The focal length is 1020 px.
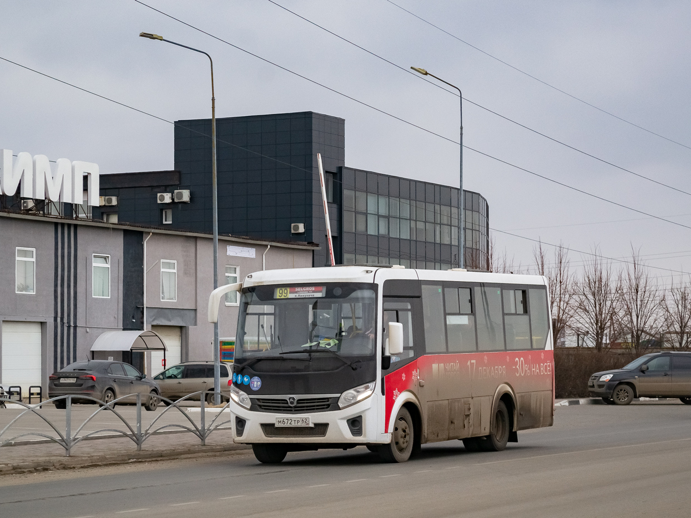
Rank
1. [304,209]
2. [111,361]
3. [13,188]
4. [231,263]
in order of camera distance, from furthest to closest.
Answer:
1. [304,209]
2. [231,263]
3. [13,188]
4. [111,361]

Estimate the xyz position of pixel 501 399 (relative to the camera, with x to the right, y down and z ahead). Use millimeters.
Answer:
(2727, 2461, 17920)

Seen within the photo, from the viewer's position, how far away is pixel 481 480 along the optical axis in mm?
12702

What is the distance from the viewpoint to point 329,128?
7143 centimetres

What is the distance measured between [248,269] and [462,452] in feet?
116

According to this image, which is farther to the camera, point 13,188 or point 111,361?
point 13,188

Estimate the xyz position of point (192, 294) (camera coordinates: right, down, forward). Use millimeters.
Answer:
(-7441, 1718, 49636)

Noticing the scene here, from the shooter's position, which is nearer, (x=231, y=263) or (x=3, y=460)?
(x=3, y=460)

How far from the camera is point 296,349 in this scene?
14941 mm

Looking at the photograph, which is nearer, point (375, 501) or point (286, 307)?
point (375, 501)

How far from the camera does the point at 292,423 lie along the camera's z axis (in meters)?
14.7

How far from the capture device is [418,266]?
2992 inches

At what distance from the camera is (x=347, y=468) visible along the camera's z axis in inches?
578

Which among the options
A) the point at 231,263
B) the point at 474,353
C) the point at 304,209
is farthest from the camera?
the point at 304,209

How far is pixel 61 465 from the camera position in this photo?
49.8 ft

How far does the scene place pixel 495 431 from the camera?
57.9 feet

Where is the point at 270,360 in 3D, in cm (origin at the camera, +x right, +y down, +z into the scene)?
(-110, 149, 1500)

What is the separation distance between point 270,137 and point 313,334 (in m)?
56.8

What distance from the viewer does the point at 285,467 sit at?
594 inches

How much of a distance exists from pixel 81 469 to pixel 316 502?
5.90m

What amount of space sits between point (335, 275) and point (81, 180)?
33301 millimetres

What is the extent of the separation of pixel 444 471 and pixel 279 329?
3.24 metres

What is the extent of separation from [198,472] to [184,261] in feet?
116
